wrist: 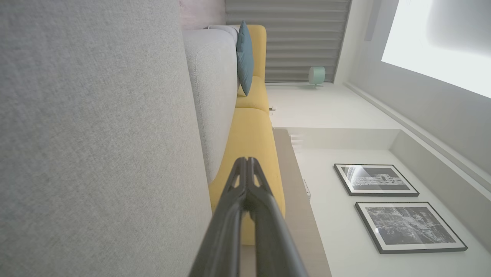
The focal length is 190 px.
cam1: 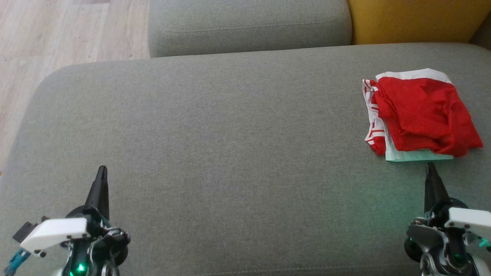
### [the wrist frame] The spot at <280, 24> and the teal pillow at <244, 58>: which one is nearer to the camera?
The teal pillow at <244, 58>.

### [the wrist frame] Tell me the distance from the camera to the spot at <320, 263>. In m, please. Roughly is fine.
0.9 m.

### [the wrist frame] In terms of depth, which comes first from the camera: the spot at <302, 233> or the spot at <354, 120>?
The spot at <302, 233>.

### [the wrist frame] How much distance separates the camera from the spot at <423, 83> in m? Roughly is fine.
2.1 m.

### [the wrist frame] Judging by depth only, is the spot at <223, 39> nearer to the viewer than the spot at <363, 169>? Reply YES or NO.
YES.

